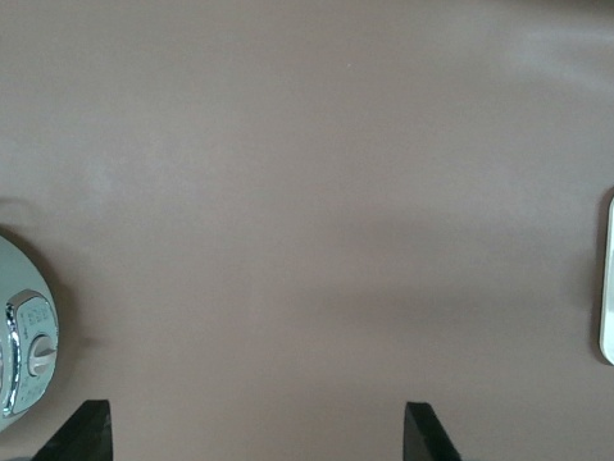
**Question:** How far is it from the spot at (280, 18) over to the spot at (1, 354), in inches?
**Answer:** About 17.5 in.

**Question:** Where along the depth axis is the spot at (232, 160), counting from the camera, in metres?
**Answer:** About 0.564 m.

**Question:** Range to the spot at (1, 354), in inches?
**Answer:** About 17.0 in.

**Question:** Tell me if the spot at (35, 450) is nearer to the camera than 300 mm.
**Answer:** Nope.

